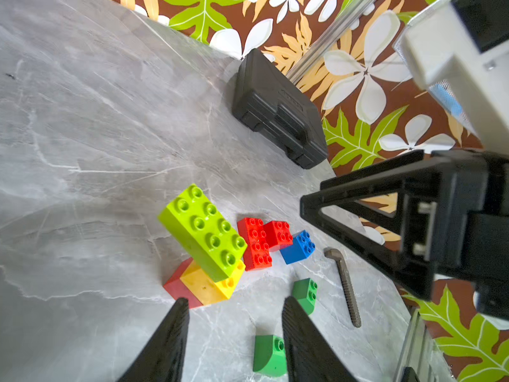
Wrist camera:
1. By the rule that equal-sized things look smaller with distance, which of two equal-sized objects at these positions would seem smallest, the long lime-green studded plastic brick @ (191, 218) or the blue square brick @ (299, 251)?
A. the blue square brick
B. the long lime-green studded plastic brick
A.
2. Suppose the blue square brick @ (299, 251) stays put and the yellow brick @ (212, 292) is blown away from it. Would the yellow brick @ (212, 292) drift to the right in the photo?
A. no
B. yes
A.
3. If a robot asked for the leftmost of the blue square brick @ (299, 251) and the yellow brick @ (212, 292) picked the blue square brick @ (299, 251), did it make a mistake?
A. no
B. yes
B.
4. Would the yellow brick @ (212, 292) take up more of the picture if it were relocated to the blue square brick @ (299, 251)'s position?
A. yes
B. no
B.
